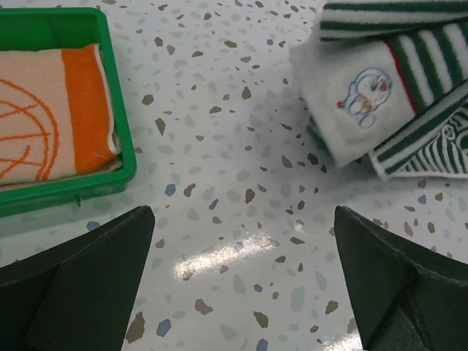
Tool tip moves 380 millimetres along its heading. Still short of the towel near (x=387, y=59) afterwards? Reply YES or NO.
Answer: NO
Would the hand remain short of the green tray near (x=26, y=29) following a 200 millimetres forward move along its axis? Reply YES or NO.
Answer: YES
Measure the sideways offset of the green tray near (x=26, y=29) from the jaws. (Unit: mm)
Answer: left 272
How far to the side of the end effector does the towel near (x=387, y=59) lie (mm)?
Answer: right 135
